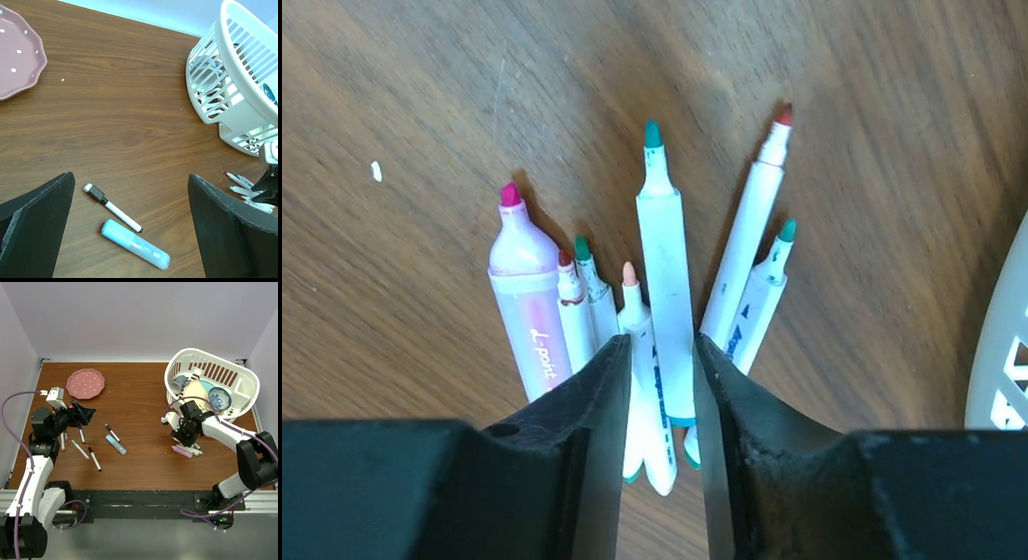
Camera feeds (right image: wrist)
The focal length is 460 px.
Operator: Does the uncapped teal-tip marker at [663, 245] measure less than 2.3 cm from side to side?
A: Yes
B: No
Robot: A
